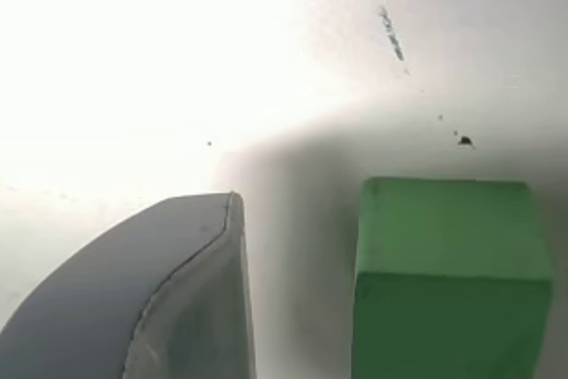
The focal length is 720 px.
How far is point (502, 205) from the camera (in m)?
0.167
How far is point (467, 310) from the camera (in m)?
0.151
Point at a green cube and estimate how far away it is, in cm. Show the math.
Position in the image: (451, 265)
Edge pixels: (355, 289), (549, 300)
Size in the image = sqrt((549 - 355)^2 + (300 - 289)^2) = 194 px
Physical size: about 4.0 cm
Depth = focal length * physical size / size in the image = 720 * 4.0 / 194 = 14.8 cm
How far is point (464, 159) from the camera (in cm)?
17.3
